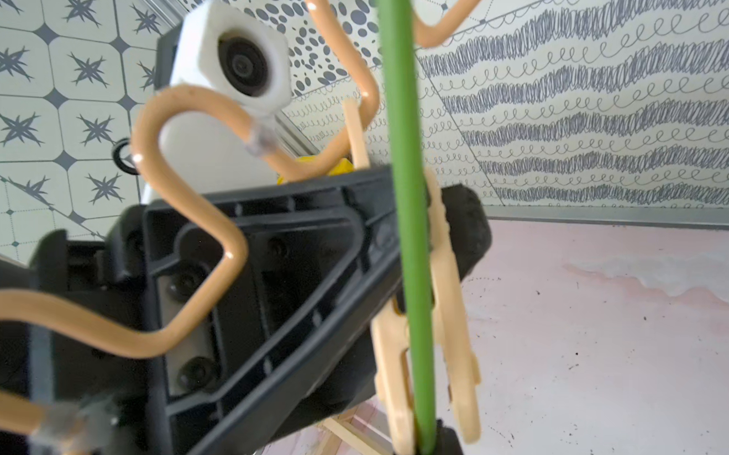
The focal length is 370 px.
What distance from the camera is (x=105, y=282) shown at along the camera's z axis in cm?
11.2

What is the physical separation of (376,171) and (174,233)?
0.062 meters

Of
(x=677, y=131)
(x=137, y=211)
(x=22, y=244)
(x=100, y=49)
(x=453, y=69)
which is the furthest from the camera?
(x=100, y=49)

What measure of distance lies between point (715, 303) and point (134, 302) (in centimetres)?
44.7

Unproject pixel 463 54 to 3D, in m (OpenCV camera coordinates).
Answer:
(0.115, -0.183, 0.415)

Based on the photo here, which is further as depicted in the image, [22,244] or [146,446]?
[22,244]

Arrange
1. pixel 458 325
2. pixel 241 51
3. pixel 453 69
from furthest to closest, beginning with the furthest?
pixel 453 69 > pixel 241 51 > pixel 458 325

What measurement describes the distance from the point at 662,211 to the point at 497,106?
234 mm

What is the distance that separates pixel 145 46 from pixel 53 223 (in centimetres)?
28.7

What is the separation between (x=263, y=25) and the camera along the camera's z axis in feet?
0.506

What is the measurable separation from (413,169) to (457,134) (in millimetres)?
499

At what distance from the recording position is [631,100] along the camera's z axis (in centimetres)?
33.6

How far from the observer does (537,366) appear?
0.390 meters

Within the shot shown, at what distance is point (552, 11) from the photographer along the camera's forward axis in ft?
1.055

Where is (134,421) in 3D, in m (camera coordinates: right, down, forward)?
(-0.055, 0.045, 0.100)

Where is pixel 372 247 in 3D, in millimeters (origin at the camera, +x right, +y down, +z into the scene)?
(2, 4, 76)

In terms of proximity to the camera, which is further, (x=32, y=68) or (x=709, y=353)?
(x=32, y=68)

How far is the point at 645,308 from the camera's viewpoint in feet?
1.134

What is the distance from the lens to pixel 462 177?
1.947 ft

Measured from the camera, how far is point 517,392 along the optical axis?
38.9cm

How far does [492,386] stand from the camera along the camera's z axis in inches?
16.27

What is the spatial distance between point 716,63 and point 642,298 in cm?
21.6

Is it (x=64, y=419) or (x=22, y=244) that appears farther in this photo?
(x=22, y=244)
